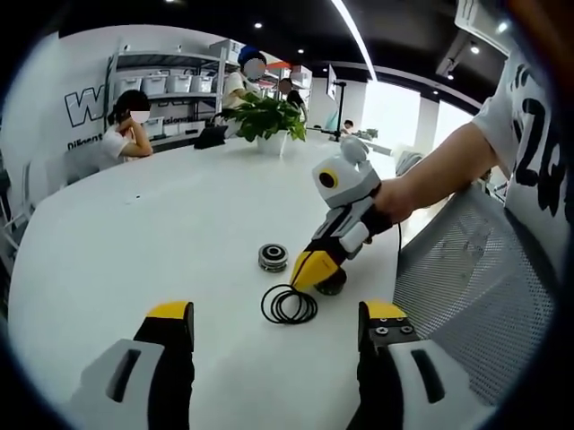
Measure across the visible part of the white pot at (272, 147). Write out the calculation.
Real span ≈ 14.0 cm
Opposite edges: (256, 139), (285, 144)
Apparent span = √((285 − 256)² + (144 − 139)²) = 29 px
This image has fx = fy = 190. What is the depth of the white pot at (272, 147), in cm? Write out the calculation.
Depth = focal length × real span / apparent span = 190 × 14.0 / 29 = 91.7 cm
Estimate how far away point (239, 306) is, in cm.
19.7
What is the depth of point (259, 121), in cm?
77.3
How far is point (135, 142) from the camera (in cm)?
76.5
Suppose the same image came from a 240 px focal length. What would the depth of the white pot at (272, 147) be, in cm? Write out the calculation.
Depth = focal length × real span / apparent span = 240 × 14.0 / 29 = 115.9 cm
